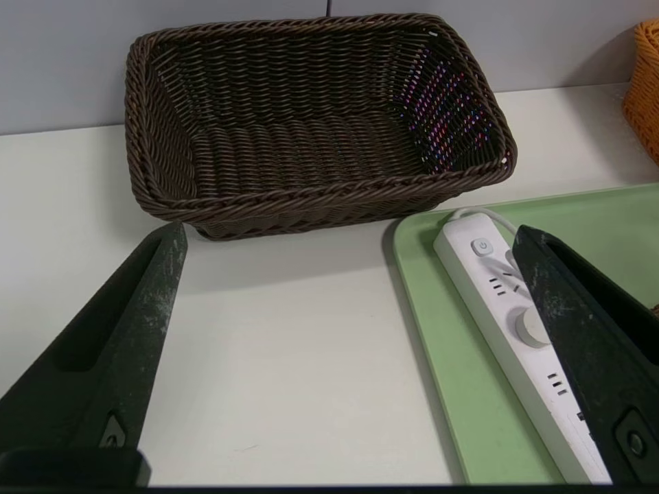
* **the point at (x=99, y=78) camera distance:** 41.4 cm
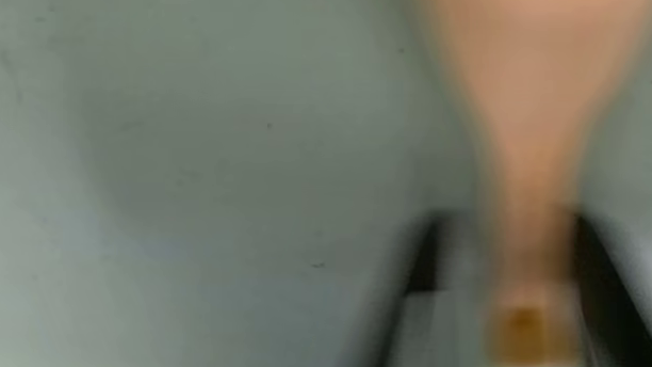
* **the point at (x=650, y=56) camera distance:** 10.1 cm
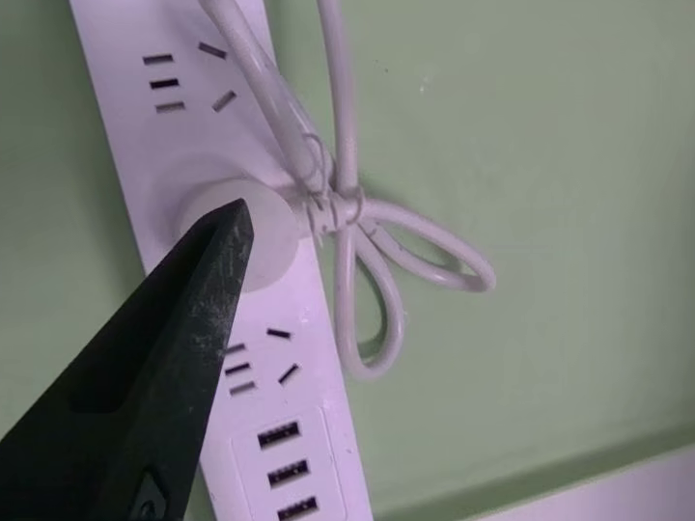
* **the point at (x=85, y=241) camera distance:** 20.1 cm
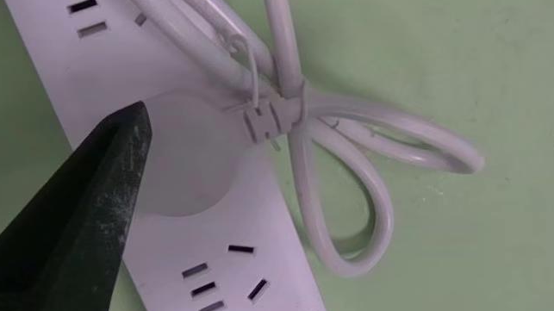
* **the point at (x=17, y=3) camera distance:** 14.1 cm
